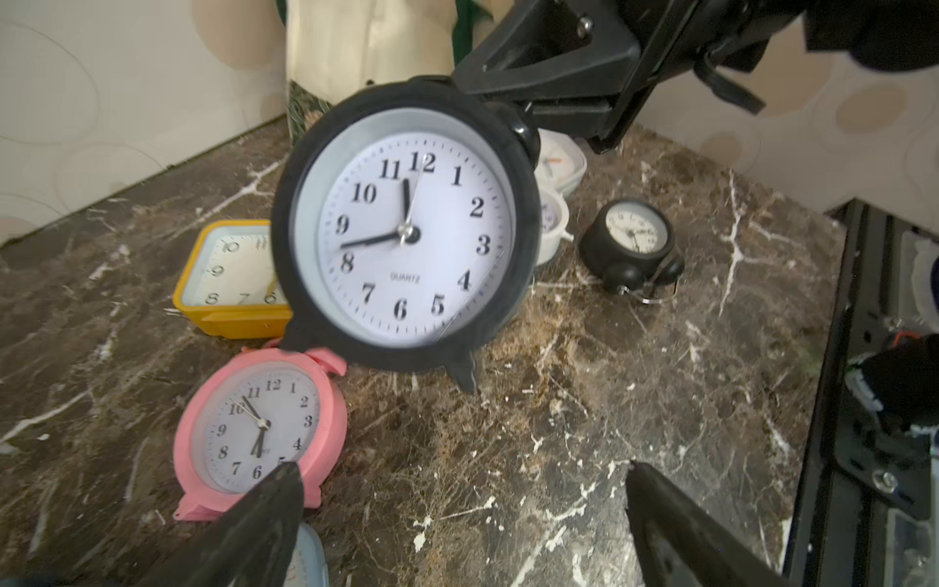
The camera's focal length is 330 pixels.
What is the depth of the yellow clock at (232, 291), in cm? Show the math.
Physical size ≈ 11.1 cm
Opposite edges: (232, 220), (232, 338)
Size in pixels = 338 − 220 = 118 px
Distance = focal length × physical size ÷ size in pixels = 330 × 11.1 ÷ 118 = 31.0 cm
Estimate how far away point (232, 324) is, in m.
0.277
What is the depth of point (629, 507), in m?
0.095
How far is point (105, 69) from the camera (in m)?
0.358
